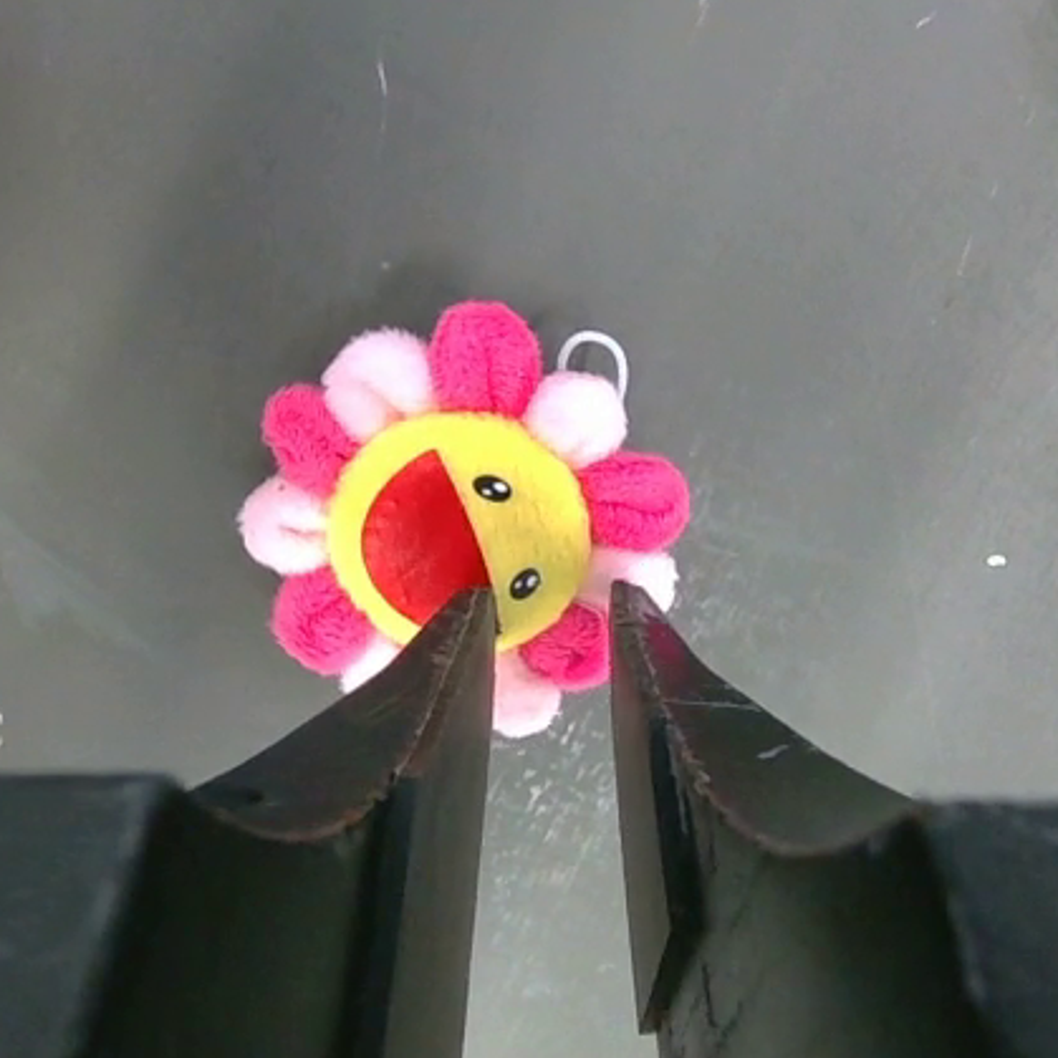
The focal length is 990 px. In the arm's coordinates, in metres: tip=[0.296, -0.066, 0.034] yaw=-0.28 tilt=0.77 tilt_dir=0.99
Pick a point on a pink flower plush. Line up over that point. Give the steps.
Pink flower plush: pixel (473, 513)
Where the gripper would land: (546, 611)
Error right in the image ≈ -0.011 m
Error up in the image ≈ 0.016 m
Image right, in the arm's axes = (cos(yaw), sin(yaw)) = (cos(-0.28), sin(-0.28)) = (0.961, -0.276)
Image up, in the arm's axes = (-sin(yaw), cos(yaw)) = (0.276, 0.961)
Move = error right × image right + error up × image up = -0.011 × (0.961, -0.276) + 0.016 × (0.276, 0.961) = (-0.006, 0.018) m
Target = tip + move = (0.296, -0.066) + (-0.006, 0.018) = (0.290, -0.048) m
Length of the move = √((-0.006)² + 0.018²) = 0.019 m
Already lined up (within 0.02 m)? 0.019 < 0.02, so yes
